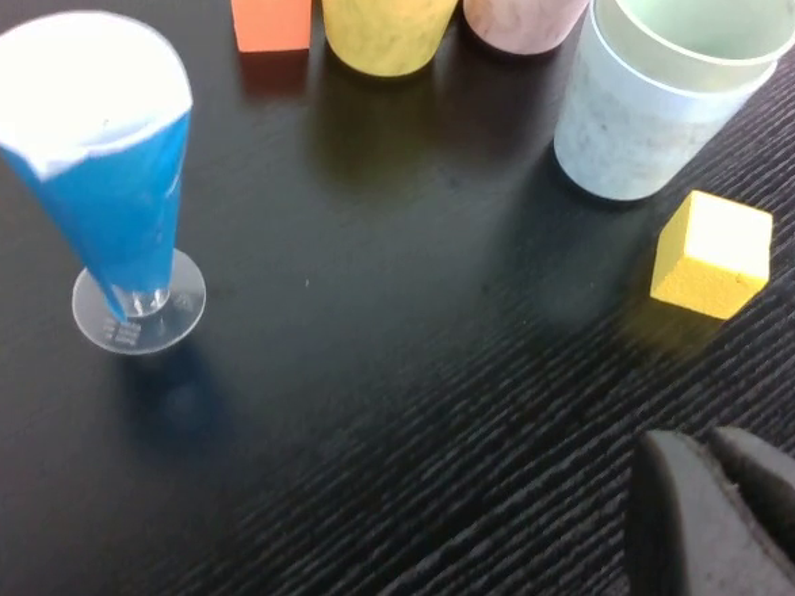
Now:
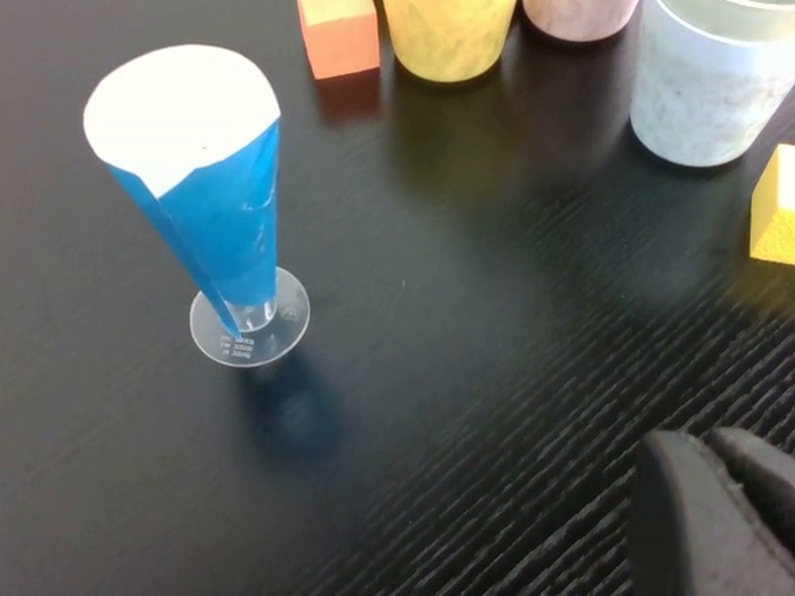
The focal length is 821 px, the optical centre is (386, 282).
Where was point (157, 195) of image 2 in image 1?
[43, 178]
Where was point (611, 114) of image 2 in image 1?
[536, 132]
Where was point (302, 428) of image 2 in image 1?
[183, 426]
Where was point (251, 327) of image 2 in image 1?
[140, 312]
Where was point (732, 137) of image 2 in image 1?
[649, 176]
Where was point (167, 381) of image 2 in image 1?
[41, 360]
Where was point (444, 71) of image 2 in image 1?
[376, 64]
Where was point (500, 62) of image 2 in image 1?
[433, 62]
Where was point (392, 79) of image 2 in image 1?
[320, 63]
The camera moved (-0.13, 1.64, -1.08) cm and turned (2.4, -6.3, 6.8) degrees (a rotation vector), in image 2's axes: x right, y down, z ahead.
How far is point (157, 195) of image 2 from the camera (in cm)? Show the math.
Same point in image 1: (43, 178)
Lens distortion: small
Without the rotation = (43, 178) rotated by (-2.4, 6.3, -6.8) degrees = (138, 250)
Disparity in y = 250 - 195 = 55 px
Pixels from centre = 250 - 282 = -32 px
Depth = (focal length · move down - pixels from centre · move ahead) / disparity = (821 · 1.64 - (-32) · (-1.08)) / 55 = (1346.44 - 34.56) / 55 = 1311.88 / 55 = 23.9 cm
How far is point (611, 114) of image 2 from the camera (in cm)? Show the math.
Same point in image 1: (536, 132)
Lens distortion: small
Without the rotation = (536, 132) rotated by (-2.4, 6.3, -6.8) degrees = (613, 142)
Disparity in y = 142 - 114 = 28 px
Pixels from centre = 142 - 282 = -140 px
Depth = (focal length · move down - pixels from centre · move ahead) / disparity = (821 · 1.64 - (-140) · (-1.08)) / 28 = (1346.44 - 151.2) / 28 = 1195.24 / 28 = 42.7 cm
